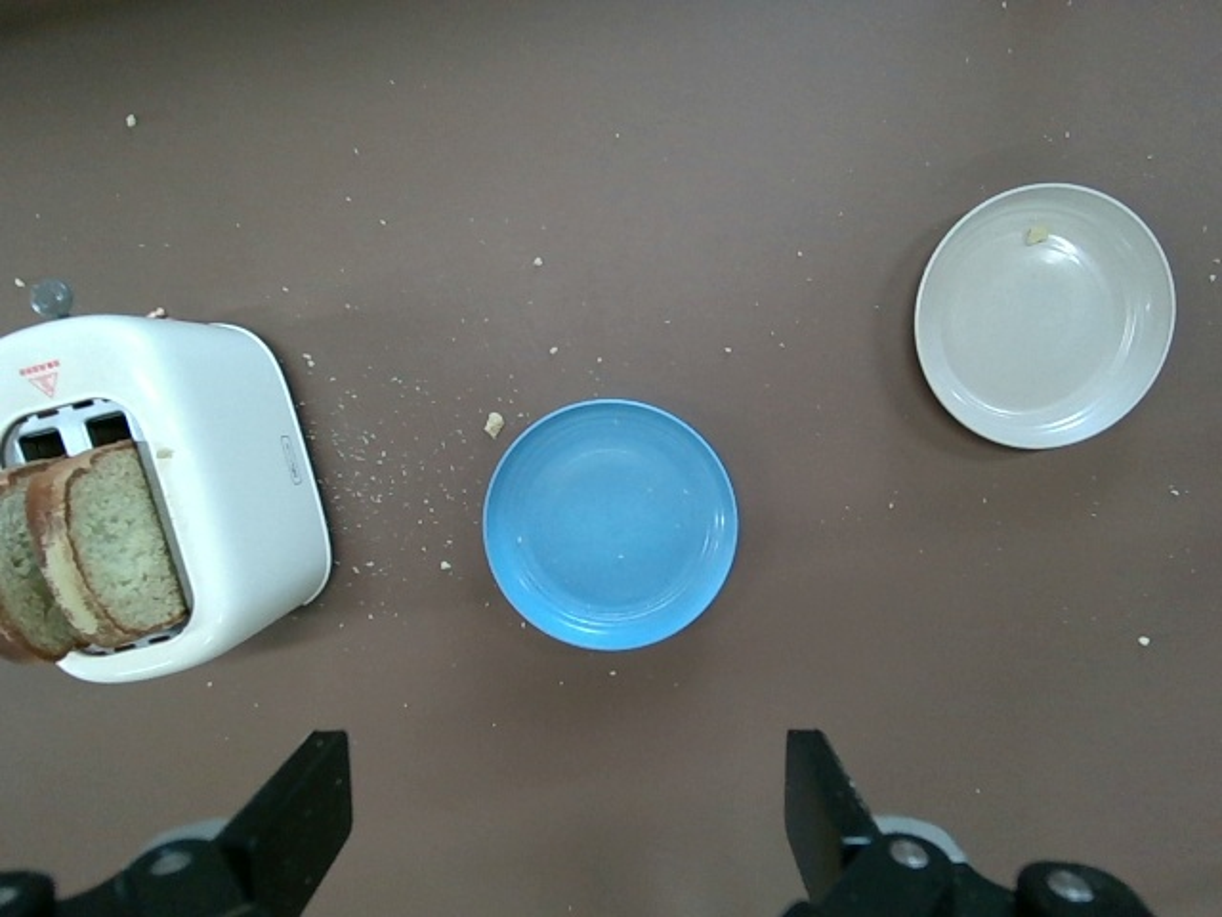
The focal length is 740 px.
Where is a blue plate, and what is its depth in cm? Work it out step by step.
Location: (608, 511)
Edge pixels: (485, 524), (736, 524)
Apparent span = 736 - 485 = 251 px
True span ≈ 19.5 cm
Depth = focal length × true span / apparent span = 740 × 19.5 / 251 = 57.5 cm
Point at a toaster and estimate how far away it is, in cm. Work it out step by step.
Location: (193, 390)
Edge pixels: (112, 315), (213, 658)
Apparent span = √((213 - 112)² + (658 - 315)²) = 358 px
True span ≈ 21.3 cm
Depth = focal length × true span / apparent span = 740 × 21.3 / 358 = 44.0 cm
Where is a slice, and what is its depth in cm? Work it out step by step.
Location: (96, 526)
Edge pixels: (72, 458), (131, 638)
Apparent span = √((131 - 72)² + (638 - 458)²) = 189 px
True span ≈ 10.4 cm
Depth = focal length × true span / apparent span = 740 × 10.4 / 189 = 40.7 cm
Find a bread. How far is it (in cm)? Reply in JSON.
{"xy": [35, 631], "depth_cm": 39.0}
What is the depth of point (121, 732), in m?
0.62
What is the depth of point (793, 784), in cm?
14.1
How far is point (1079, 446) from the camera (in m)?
0.58
